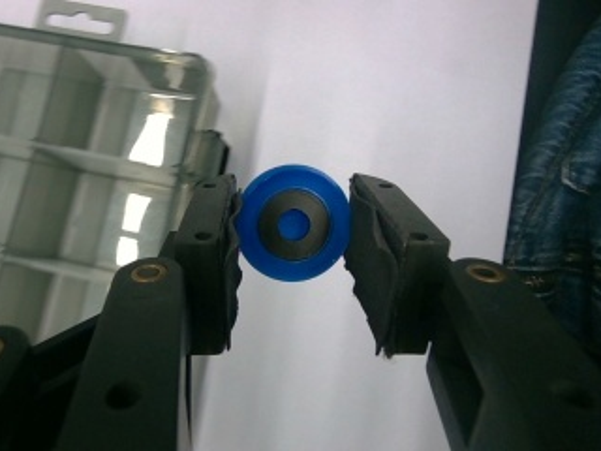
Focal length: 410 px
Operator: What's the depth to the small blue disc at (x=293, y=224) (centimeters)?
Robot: ~9.3 centimeters
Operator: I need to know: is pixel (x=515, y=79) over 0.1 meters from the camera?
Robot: yes
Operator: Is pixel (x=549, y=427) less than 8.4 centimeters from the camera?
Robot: yes
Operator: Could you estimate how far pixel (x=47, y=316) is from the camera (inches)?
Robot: ~7.5 inches
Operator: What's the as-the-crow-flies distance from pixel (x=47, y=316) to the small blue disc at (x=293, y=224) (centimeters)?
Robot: ~16.3 centimeters
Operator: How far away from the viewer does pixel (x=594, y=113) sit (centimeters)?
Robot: ~23.6 centimeters
